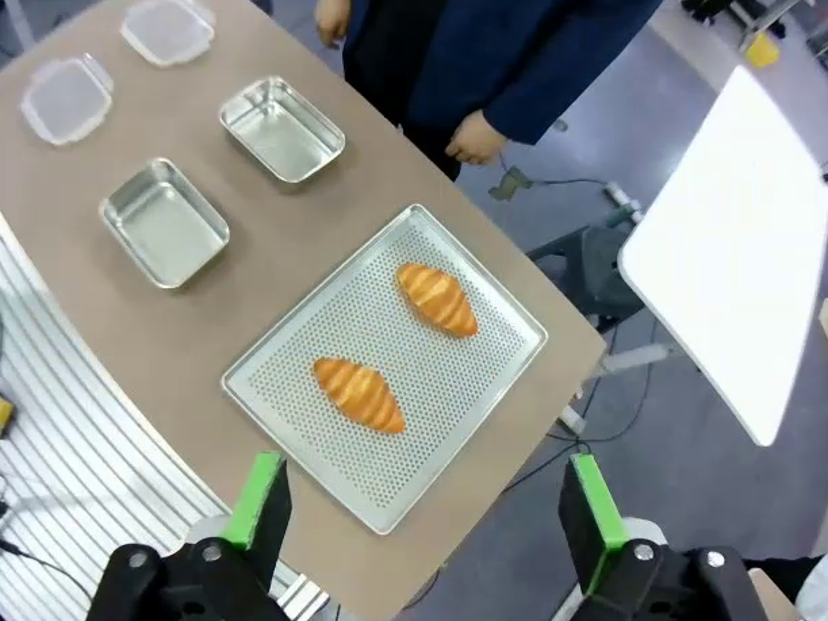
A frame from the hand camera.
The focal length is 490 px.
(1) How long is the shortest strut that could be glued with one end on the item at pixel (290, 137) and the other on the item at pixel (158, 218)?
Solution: roughly 10.8 cm
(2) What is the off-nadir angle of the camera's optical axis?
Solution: roughly 22 degrees
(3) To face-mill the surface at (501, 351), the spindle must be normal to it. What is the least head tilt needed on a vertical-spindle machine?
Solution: roughly 1 degree
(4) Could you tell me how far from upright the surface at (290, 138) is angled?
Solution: roughly 84 degrees
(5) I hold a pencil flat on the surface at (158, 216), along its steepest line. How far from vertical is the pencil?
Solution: roughly 90 degrees
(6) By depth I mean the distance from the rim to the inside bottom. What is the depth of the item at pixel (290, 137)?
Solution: roughly 5.0 cm
